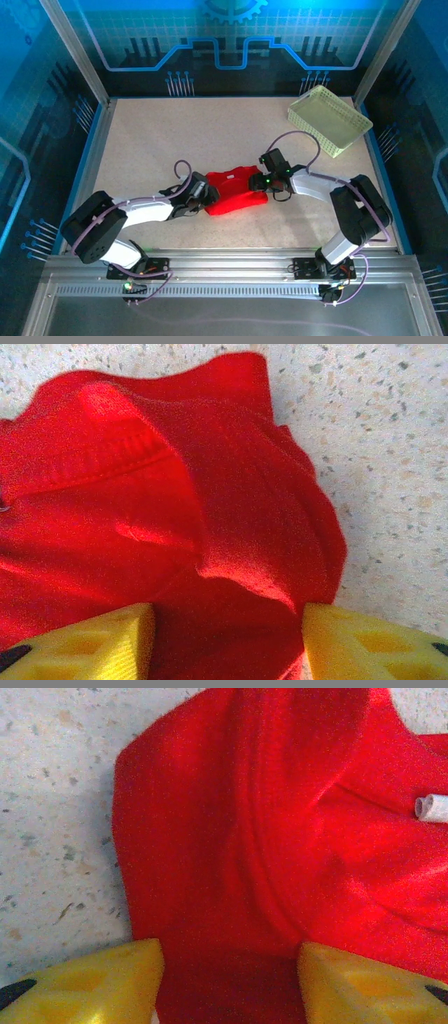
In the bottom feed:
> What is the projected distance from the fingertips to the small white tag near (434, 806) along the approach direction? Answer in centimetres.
6.6 centimetres
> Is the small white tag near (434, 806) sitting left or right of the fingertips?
Right
